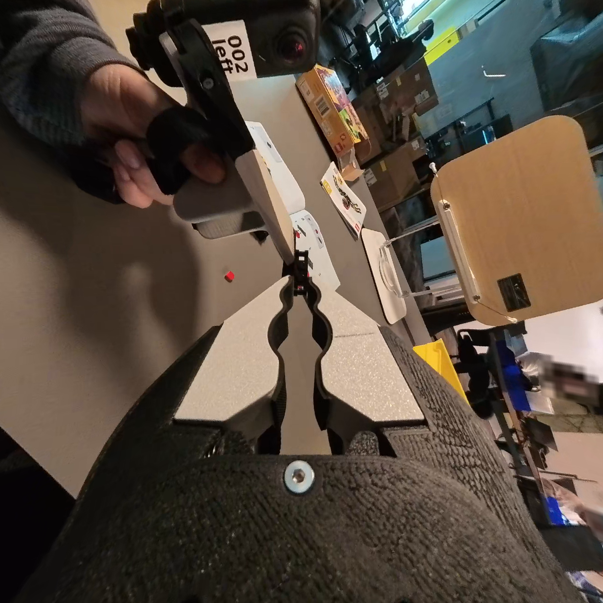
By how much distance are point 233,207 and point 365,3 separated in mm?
5920

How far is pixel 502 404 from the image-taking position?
2.021 metres

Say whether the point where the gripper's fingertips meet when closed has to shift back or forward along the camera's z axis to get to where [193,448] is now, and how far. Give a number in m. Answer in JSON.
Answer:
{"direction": "back", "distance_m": 0.095}

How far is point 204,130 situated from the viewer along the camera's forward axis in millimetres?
136

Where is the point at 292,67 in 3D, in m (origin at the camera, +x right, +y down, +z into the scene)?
(-0.007, -0.177, 0.191)

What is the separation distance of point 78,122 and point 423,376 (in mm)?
216

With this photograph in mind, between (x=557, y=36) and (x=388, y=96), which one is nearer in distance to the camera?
(x=388, y=96)

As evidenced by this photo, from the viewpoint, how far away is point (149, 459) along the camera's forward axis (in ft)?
0.186

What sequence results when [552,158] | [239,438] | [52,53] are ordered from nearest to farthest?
1. [239,438]
2. [52,53]
3. [552,158]

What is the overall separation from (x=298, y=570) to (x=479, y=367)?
2.790m

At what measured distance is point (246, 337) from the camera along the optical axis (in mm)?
91

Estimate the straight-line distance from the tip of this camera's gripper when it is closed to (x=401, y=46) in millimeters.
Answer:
4376

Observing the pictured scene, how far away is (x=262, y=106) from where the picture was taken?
380 mm

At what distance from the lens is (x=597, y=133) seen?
3.414 metres

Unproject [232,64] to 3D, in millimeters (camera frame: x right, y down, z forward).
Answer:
(-50, -173, 184)

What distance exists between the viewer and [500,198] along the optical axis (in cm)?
47.1

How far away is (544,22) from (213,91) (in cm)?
655.3

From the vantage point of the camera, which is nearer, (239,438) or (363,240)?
(239,438)

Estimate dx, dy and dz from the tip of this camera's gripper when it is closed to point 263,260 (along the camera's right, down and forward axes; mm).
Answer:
(-45, -35, 147)

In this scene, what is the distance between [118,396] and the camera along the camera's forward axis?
16.3 centimetres

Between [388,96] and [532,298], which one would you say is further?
[388,96]

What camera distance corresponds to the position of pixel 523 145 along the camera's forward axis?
0.449m

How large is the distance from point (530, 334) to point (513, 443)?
2.392 m

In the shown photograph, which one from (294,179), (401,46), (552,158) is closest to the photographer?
(294,179)

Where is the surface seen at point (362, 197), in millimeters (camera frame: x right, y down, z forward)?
(152, -260, 635)

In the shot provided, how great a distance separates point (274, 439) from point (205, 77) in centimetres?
27.7

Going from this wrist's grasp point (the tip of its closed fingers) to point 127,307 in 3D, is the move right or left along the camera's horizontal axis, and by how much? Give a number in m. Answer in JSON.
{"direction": "left", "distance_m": 0.123}
